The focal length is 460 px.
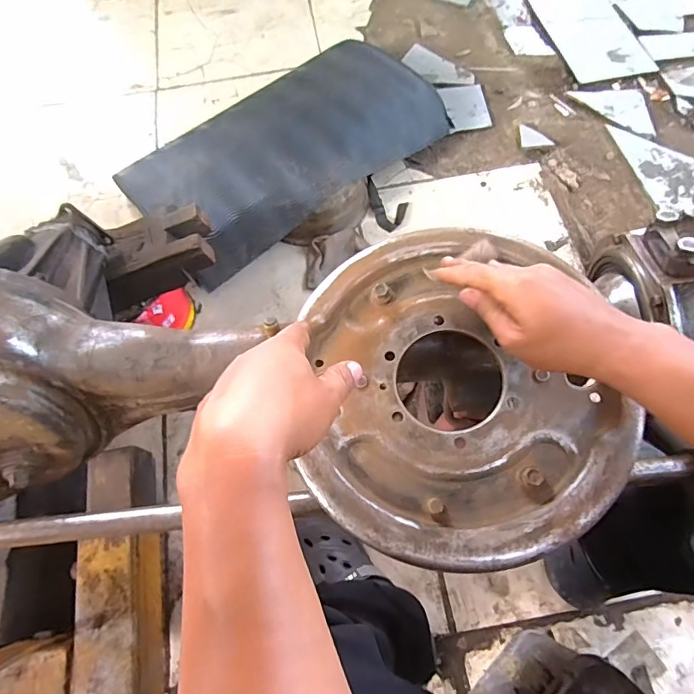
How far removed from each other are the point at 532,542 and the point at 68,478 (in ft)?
2.139

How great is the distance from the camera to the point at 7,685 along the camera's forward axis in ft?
1.624

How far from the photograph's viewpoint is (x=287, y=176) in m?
0.783

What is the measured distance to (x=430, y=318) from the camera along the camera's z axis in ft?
1.423

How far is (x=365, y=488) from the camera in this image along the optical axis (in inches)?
15.35

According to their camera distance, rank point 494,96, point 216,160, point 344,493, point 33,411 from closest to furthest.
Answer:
point 344,493, point 33,411, point 216,160, point 494,96

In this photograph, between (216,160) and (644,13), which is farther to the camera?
(644,13)

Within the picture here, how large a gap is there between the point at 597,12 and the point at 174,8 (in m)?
1.022

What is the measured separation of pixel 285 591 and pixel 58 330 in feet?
1.165

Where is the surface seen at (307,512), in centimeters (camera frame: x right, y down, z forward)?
(-3.4, 14.1, 39.1)

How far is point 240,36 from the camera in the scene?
3.549 feet

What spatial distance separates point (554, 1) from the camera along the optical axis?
1121 mm

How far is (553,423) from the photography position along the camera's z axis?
0.384 meters

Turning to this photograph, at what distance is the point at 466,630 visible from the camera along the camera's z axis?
2.091ft

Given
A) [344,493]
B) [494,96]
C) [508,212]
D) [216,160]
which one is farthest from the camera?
[494,96]

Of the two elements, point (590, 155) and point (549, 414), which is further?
point (590, 155)

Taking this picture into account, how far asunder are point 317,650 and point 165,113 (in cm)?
110.8

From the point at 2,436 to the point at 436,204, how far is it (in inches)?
31.32

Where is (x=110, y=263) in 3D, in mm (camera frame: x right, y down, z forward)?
(-337, -119, 653)

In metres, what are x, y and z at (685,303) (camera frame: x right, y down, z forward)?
(0.308, -0.040, 0.418)

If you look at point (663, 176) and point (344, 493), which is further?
point (663, 176)

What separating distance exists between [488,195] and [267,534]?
0.879 metres

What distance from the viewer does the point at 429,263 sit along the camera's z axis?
451mm
